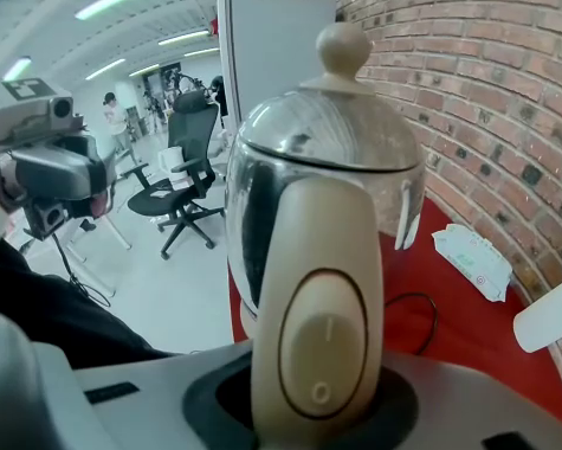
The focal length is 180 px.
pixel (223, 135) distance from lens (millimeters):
2041
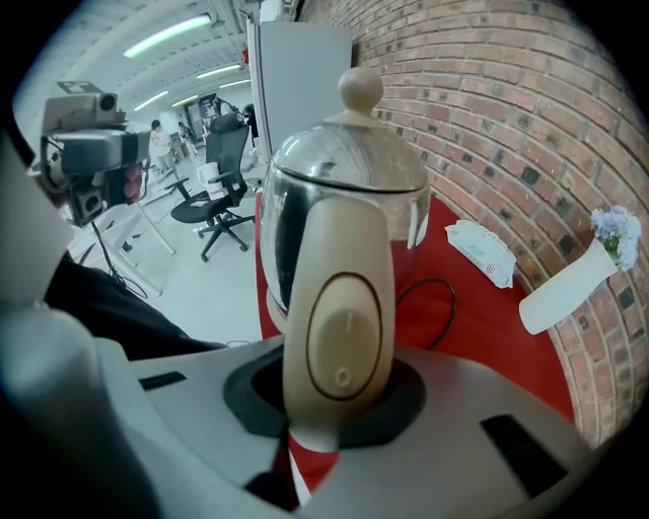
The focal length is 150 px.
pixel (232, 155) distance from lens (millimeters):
1058
